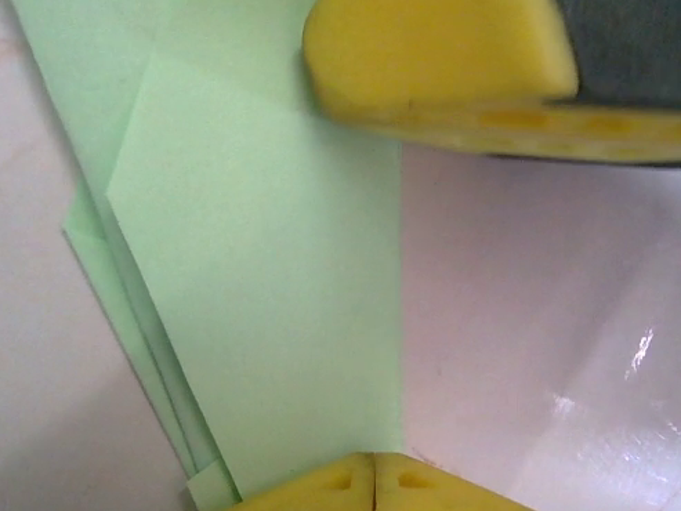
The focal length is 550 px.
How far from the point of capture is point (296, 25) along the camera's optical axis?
8.5 centimetres

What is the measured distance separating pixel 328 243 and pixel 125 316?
0.03 meters

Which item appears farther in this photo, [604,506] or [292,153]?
[604,506]

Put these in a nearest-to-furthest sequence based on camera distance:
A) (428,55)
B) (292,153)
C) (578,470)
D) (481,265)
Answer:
(428,55) → (292,153) → (481,265) → (578,470)

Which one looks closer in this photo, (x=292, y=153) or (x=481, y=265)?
(x=292, y=153)

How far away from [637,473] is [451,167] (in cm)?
11.1

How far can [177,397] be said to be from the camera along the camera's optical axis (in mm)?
76

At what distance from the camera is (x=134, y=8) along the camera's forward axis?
0.238 ft

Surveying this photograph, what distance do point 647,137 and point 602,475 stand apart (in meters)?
0.11

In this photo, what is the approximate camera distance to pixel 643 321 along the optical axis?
0.15 metres

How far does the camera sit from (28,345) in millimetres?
66

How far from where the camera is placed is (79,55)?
69 mm

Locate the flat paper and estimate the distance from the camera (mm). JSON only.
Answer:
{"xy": [270, 297], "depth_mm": 84}

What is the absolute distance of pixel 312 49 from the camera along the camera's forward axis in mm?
77

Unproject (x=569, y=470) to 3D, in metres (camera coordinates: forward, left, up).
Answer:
(0.130, -0.057, -0.054)

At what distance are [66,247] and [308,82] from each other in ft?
0.14

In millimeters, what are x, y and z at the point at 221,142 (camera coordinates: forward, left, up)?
(79, 17, 16)

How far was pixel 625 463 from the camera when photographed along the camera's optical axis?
145 millimetres
